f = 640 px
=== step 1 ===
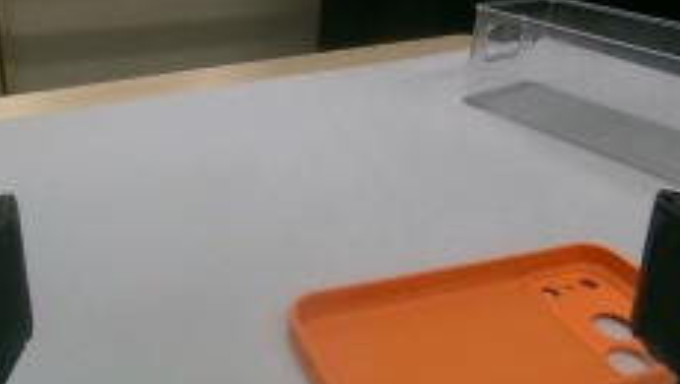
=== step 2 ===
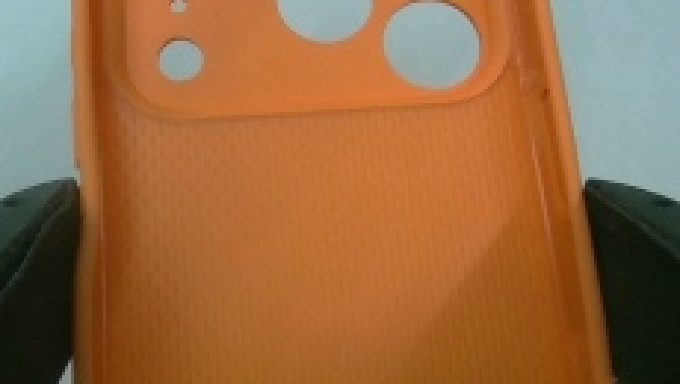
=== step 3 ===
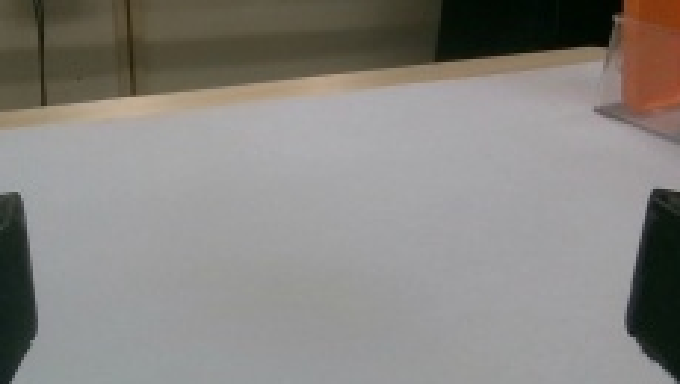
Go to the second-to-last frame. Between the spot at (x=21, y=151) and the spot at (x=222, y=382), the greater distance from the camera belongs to the spot at (x=21, y=151).
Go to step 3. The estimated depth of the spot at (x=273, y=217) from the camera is 33.0 cm.
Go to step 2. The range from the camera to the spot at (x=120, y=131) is 9.2 cm.
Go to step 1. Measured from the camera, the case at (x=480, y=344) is 25.0 cm away.
